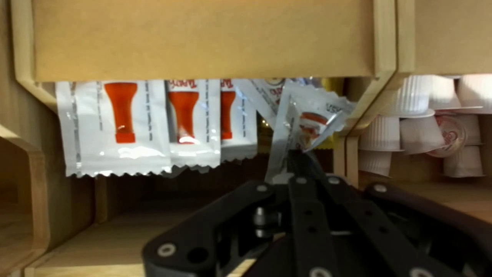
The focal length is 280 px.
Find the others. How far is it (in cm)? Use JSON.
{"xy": [123, 127], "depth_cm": 13.0}
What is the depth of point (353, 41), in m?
0.13
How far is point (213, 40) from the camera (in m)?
0.12
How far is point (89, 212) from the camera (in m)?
0.17
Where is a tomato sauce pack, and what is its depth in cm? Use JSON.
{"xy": [303, 123], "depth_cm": 14.4}
